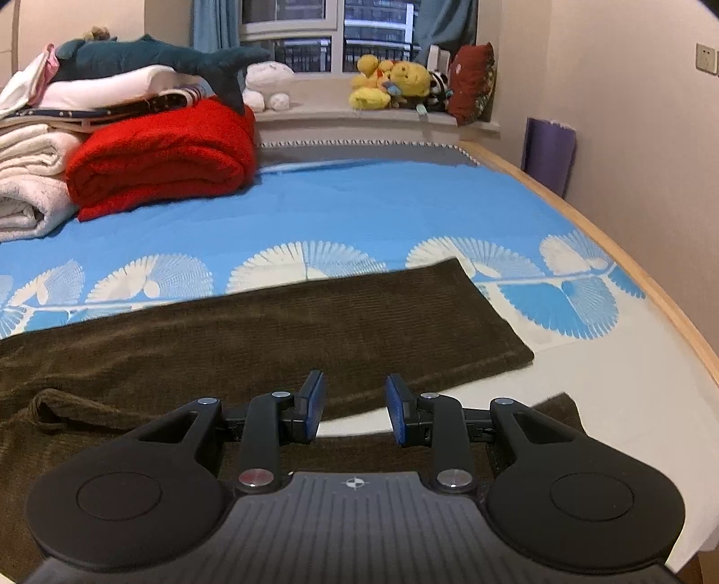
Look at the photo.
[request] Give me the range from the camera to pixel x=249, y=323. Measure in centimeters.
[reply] 44.0 centimeters
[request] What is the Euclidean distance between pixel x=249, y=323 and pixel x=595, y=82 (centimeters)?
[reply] 136.7 centimeters
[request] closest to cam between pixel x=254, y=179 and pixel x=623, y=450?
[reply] Pixel x=623, y=450
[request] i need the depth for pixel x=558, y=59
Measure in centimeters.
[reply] 92.9 centimeters
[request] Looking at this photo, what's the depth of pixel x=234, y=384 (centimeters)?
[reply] 35.2 centimeters
